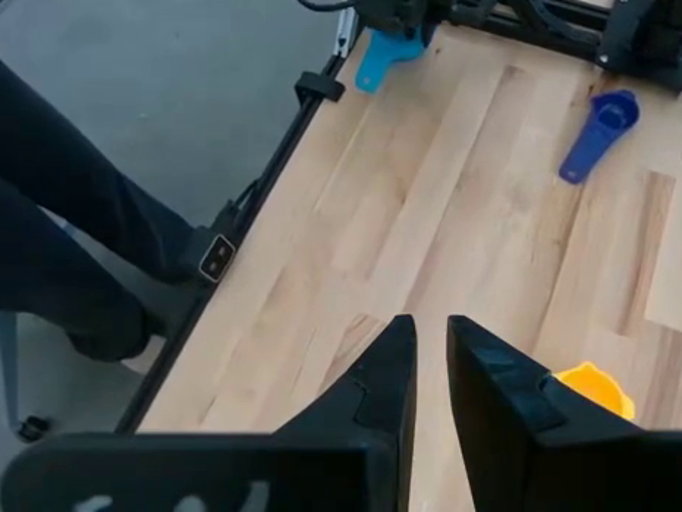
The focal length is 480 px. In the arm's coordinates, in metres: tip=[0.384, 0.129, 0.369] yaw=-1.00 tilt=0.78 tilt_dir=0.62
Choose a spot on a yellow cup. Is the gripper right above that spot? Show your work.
Yellow cup: at (585, 379)
Going straight down, the gripper lands at: (420, 432)
Gap right in the image ≈ 0.154 m
Gap up in the image ≈ 0.044 m
Image right, in the arm's axes = (cos(yaw), sin(yaw)) = (cos(-1.00), sin(-1.00)) = (0.540, -0.841)
Image up, in the arm's axes = (-sin(yaw), cos(yaw)) = (0.841, 0.540)
Move = gap right × image right + gap up × image up = 0.154 × (0.540, -0.841) + 0.044 × (0.841, 0.540) = (0.120, -0.106) m
Goal = tip + move = (0.384, 0.129) + (0.120, -0.106) = (0.504, 0.023) m
Length of the move = √(0.120² + (-0.106)²) = 0.160 m
Lined up (within 0.02 m)? 0.160 ≥ 0.02, so no
